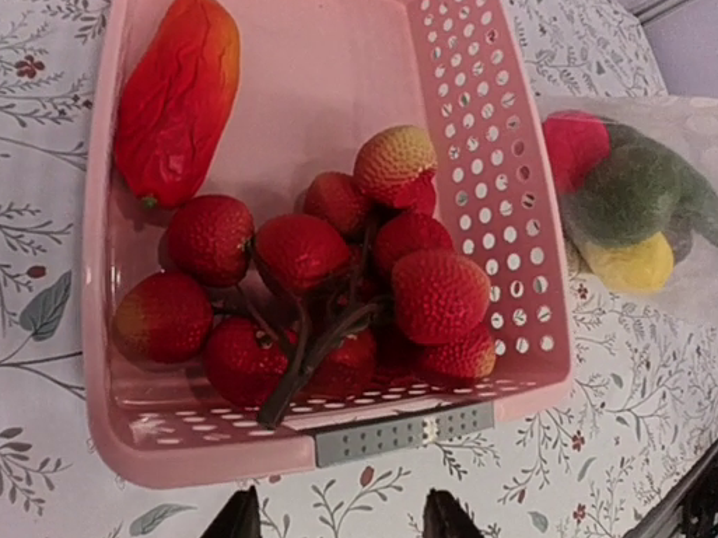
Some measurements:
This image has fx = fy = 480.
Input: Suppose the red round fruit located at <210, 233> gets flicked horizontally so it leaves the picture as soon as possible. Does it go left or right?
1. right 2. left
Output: 2
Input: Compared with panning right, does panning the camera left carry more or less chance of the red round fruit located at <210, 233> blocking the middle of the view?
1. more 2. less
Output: 1
